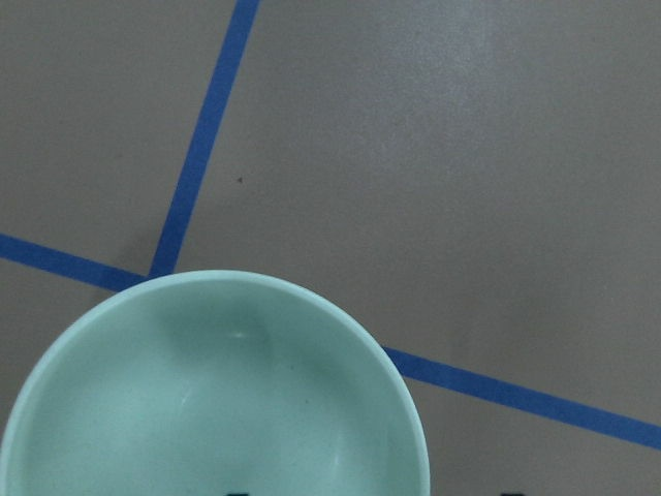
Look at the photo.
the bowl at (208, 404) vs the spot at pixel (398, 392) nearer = spot at pixel (398, 392)
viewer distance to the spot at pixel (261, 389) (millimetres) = 196
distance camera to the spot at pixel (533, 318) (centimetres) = 21.1
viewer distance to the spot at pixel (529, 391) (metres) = 0.210
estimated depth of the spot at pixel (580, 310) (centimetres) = 21.1
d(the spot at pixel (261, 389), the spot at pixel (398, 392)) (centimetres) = 6.5
